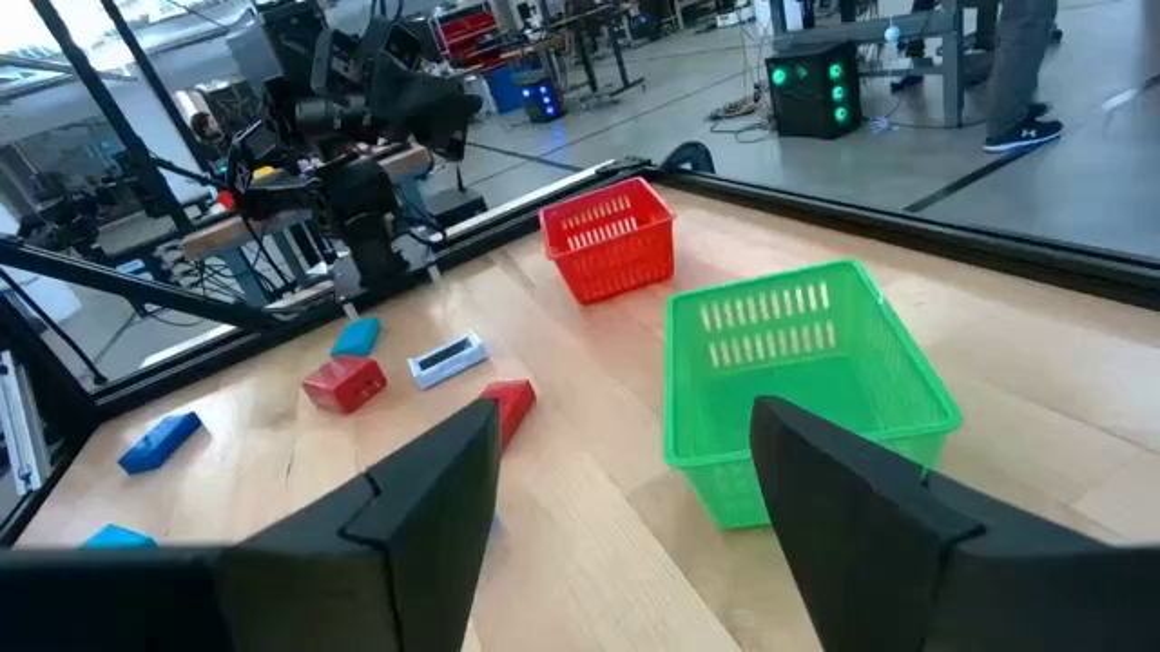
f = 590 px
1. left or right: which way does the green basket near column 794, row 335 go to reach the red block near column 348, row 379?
left
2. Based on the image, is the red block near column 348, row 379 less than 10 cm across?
Yes.
